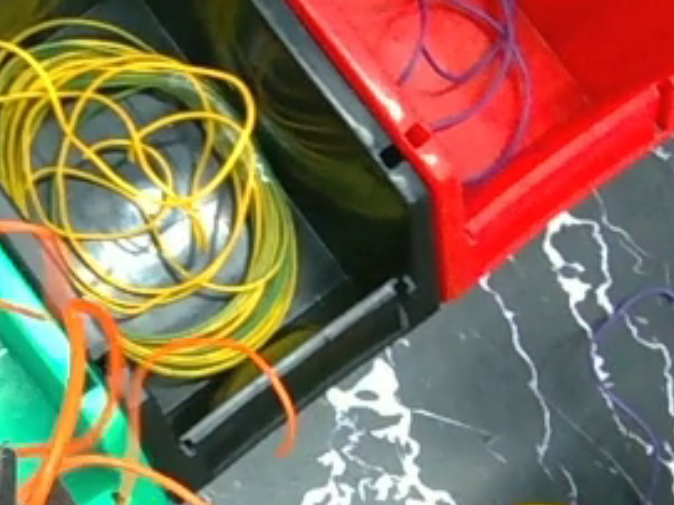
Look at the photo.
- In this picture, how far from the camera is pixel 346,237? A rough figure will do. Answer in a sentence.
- In camera coordinates, pixel 346,237 has a depth of 16 inches.
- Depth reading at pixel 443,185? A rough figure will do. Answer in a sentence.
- The estimated depth of pixel 443,185 from the camera is 14 inches.
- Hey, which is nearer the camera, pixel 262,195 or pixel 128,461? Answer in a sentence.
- Of pixel 262,195 and pixel 128,461, the camera is closer to pixel 128,461.
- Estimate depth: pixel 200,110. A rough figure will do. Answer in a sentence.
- Pixel 200,110 is at a depth of 16 inches.
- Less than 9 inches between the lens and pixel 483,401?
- No
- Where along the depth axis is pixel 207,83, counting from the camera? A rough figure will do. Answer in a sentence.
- From the lens, pixel 207,83 is about 16 inches away.
